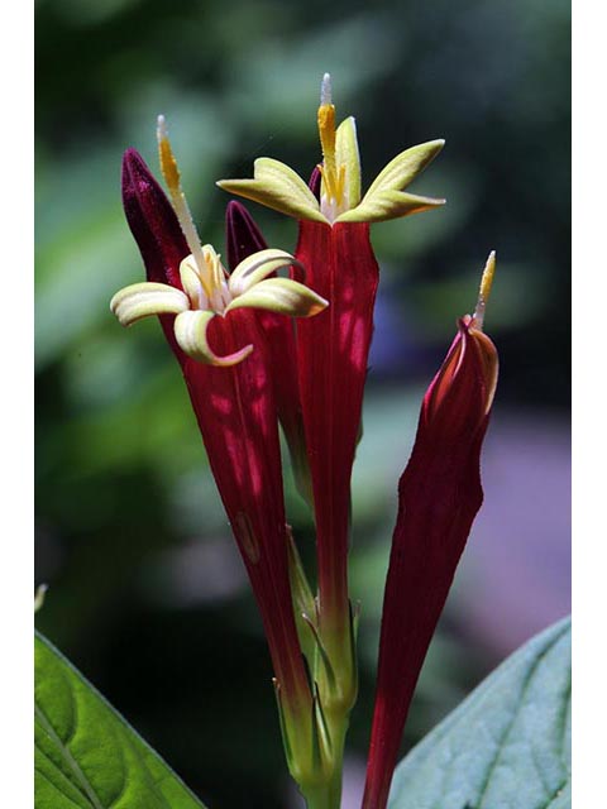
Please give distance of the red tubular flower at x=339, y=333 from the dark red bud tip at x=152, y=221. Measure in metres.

0.019

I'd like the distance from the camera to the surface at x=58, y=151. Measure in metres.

0.232

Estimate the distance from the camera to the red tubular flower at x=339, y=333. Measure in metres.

0.155

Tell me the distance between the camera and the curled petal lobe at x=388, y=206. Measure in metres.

0.147

